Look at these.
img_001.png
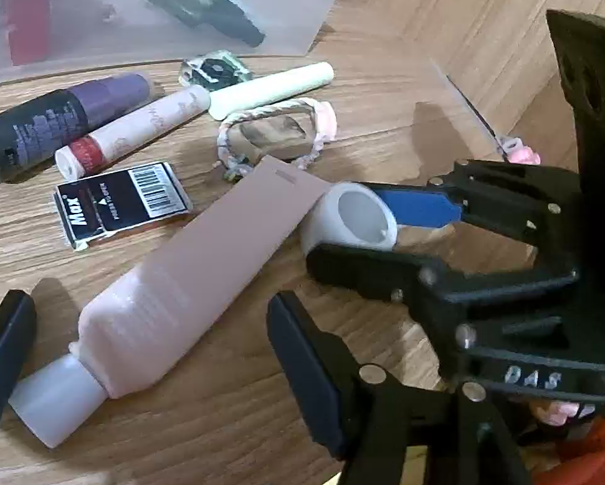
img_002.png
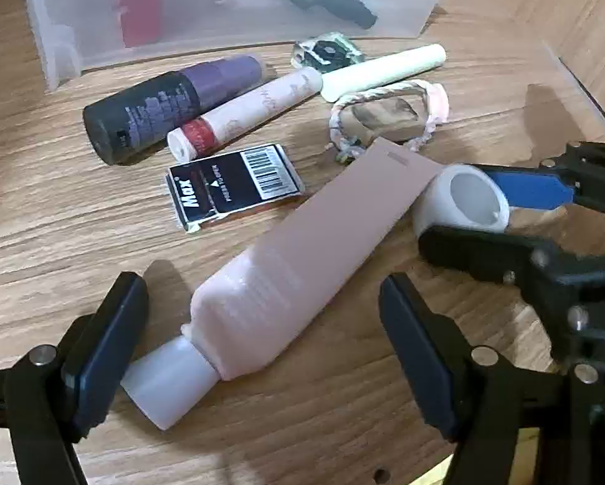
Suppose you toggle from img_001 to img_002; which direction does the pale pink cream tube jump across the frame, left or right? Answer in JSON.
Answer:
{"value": "right"}
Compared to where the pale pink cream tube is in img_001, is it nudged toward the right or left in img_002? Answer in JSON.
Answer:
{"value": "right"}
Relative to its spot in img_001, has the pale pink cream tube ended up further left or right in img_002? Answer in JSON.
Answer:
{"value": "right"}
